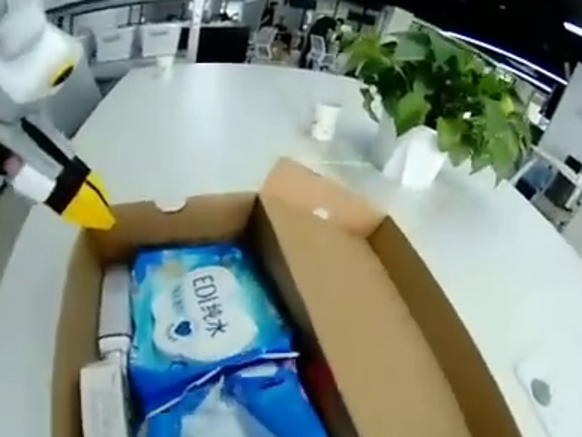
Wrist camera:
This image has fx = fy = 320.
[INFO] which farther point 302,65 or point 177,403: point 302,65
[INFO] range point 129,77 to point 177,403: 126 cm
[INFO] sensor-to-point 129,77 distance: 105 cm
